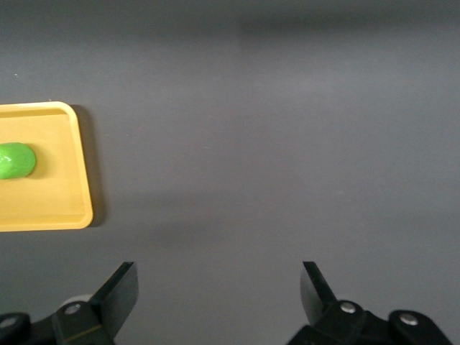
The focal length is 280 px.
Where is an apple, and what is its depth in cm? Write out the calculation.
Location: (16, 162)
Endpoints: (18, 142), (18, 177)
Span in pixels = 177 − 142 = 35 px
True span ≈ 7.2 cm
Depth = focal length × true span ÷ span in pixels = 280 × 7.2 ÷ 35 = 57.6 cm
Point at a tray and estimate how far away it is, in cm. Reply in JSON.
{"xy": [72, 208], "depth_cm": 60.5}
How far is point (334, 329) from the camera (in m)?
0.091
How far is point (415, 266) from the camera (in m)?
0.603
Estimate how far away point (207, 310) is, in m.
0.645
